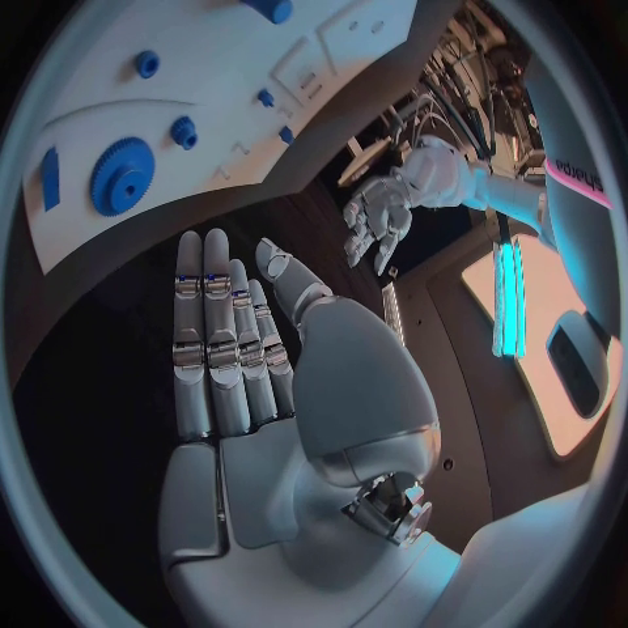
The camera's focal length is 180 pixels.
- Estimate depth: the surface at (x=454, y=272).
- That's 202.4 cm.
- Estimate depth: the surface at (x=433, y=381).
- That's 137.3 cm.
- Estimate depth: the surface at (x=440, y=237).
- That's 253.3 cm.
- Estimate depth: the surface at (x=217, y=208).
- That's 30.3 cm.
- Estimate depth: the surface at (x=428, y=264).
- That's 262.2 cm.
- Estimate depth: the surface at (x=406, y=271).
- That's 291.5 cm.
